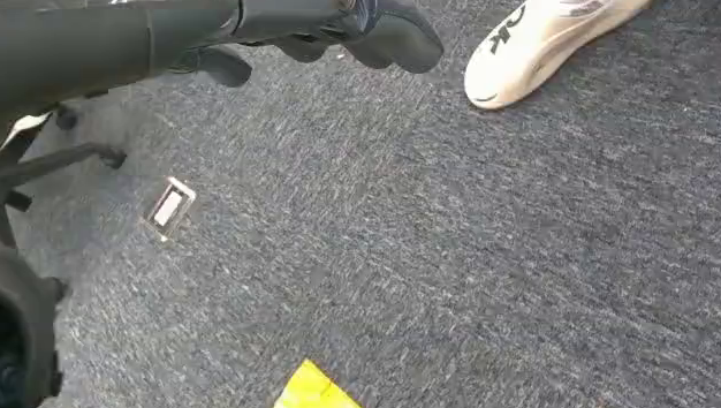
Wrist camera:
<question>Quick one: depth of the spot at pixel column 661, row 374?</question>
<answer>I'd say 53.4 centimeters.</answer>
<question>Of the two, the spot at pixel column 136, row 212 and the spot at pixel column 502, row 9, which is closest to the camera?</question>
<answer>The spot at pixel column 502, row 9 is the nearer one.</answer>
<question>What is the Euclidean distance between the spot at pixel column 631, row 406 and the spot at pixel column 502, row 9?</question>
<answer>About 59.7 centimeters apart.</answer>
